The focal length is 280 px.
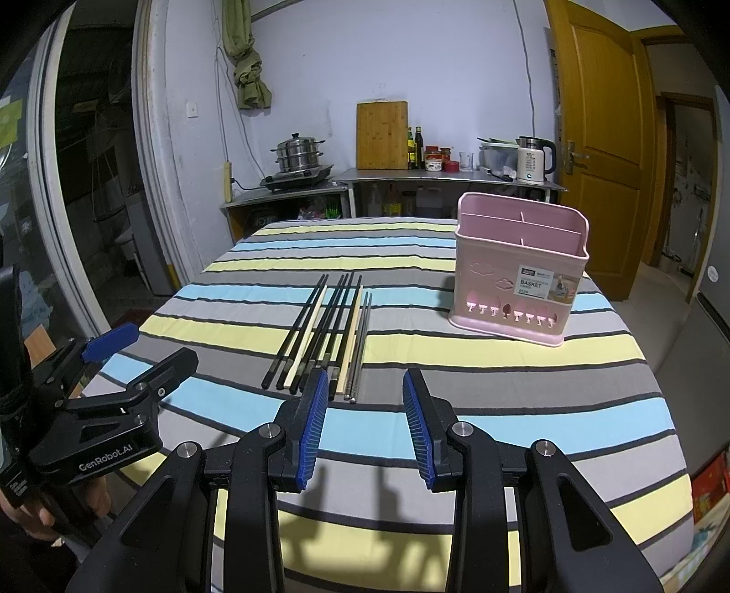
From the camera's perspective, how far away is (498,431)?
19.4cm

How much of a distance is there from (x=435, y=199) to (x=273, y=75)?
1.364 meters

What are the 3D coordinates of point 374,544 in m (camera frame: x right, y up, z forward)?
(0.008, -0.155, 0.133)

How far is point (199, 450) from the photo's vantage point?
65mm

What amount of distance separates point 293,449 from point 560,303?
288mm

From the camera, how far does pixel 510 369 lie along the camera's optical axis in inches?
9.76

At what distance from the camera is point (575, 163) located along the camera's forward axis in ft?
3.342

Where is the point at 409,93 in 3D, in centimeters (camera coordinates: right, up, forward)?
(28.2, 126.3, 130.4)

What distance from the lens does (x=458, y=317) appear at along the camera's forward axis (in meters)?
0.315

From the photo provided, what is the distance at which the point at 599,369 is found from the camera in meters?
0.219

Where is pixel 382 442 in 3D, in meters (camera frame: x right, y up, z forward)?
(0.015, -0.108, 0.203)

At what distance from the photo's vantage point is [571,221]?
25.9 cm

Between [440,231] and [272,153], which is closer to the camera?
[440,231]

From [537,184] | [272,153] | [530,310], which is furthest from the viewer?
[272,153]

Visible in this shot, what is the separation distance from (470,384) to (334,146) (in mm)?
1731

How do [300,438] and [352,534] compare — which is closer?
[300,438]

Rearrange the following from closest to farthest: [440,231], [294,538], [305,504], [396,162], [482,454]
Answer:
[482,454] → [294,538] → [305,504] → [440,231] → [396,162]

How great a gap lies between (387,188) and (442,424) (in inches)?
64.46

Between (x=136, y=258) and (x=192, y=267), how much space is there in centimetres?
117.0

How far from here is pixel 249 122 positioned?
1474 millimetres

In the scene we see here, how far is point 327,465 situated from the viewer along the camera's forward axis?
7.41 inches

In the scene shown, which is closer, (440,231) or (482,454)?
(482,454)

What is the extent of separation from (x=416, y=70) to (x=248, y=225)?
4.607 feet
